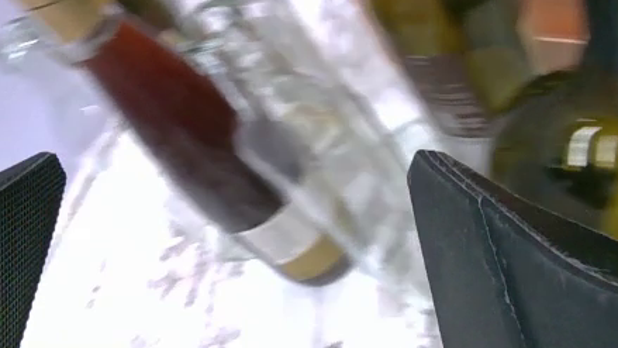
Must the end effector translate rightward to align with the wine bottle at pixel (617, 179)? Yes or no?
yes
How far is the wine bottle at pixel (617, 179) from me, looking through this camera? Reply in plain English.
It's roughly 0.19 m from the lens.
